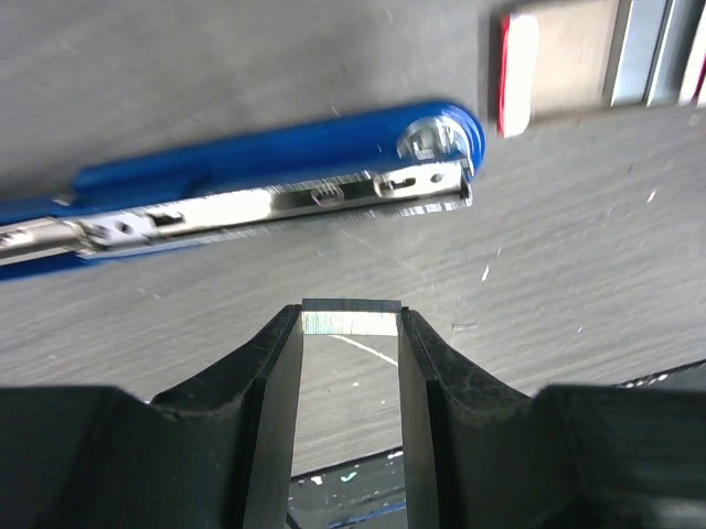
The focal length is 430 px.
- What is the direct line distance between the point at x=167, y=66 and the point at x=597, y=222 (inches)? Digits only.
= 7.3
- The point at x=597, y=222 is it farther from camera than the point at x=300, y=482? True or false?
= False.
- distance from camera to the point at x=167, y=66 (inches)? Digits only.
= 5.7
- Quick check: how far is the point at x=366, y=111 from the point at x=300, y=482 (inches)? Digits only.
= 9.6
- So how far away from us is the point at x=406, y=136 in this picture (inches)? Digits only.
= 6.3
